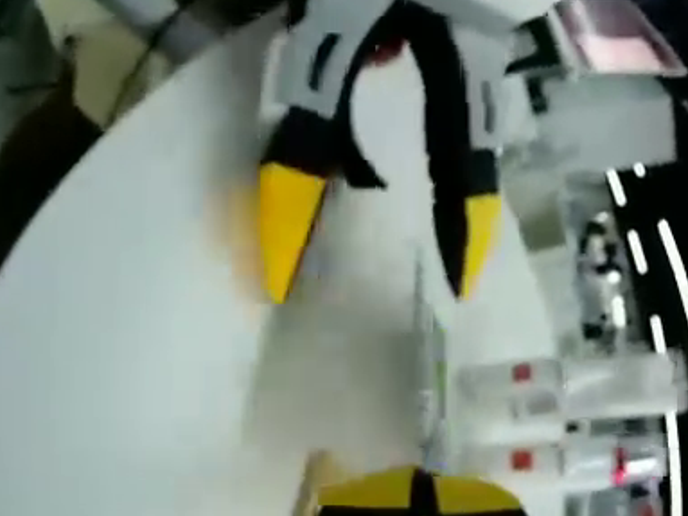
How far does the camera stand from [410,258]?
0.26 m

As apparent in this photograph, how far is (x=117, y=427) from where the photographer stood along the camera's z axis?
8.8cm

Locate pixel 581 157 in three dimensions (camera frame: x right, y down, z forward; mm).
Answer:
(2759, -1311, 3855)

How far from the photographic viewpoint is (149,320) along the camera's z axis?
0.348 ft

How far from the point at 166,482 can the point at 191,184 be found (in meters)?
0.10

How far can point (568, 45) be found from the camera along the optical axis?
1.859 ft

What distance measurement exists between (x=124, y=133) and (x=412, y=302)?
200mm

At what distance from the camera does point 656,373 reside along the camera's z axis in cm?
23.2

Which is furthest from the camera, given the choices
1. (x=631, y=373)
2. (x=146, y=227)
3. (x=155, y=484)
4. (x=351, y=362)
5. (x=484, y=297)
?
(x=484, y=297)

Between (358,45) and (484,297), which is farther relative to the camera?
(484,297)

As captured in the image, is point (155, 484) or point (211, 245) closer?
point (155, 484)

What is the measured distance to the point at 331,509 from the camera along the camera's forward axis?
0.08m

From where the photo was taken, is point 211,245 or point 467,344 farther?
point 467,344

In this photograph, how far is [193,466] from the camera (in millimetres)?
103

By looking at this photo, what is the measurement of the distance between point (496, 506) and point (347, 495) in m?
0.04

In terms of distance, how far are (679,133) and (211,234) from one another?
5301mm

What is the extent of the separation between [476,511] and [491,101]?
0.16 metres

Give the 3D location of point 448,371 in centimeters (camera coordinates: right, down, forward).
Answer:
(7.8, 8.6, 27.2)

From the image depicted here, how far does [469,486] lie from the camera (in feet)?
0.28

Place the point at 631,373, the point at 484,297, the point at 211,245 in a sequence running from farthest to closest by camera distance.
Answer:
1. the point at 484,297
2. the point at 631,373
3. the point at 211,245

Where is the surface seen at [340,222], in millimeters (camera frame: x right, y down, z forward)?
(-2, -19, 201)

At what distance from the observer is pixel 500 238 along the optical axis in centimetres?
52.6

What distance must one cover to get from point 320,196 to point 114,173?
0.246ft
